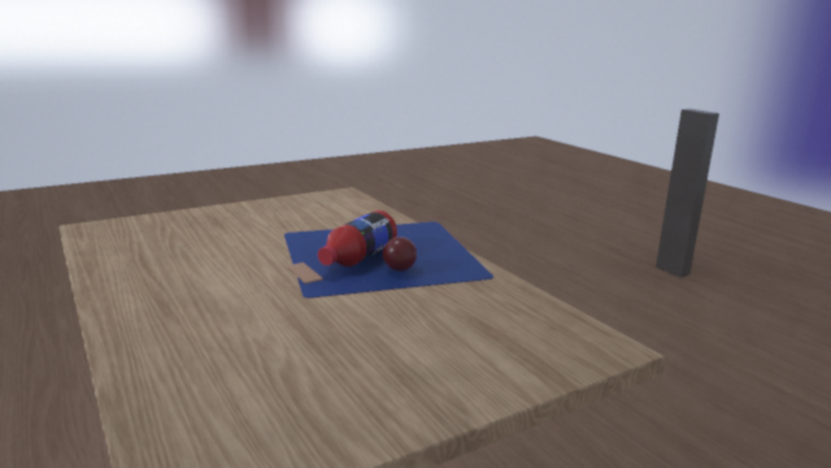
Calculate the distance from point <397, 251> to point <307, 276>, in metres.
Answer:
0.152
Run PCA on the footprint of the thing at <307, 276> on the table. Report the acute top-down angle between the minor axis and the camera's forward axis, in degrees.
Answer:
57
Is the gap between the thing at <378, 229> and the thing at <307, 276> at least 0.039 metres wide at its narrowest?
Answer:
No.
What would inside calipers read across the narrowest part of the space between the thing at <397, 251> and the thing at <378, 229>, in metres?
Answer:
0.024
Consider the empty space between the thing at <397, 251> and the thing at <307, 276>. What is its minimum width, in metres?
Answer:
0.106
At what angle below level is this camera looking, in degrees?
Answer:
20
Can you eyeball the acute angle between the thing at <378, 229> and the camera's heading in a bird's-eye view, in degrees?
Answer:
29
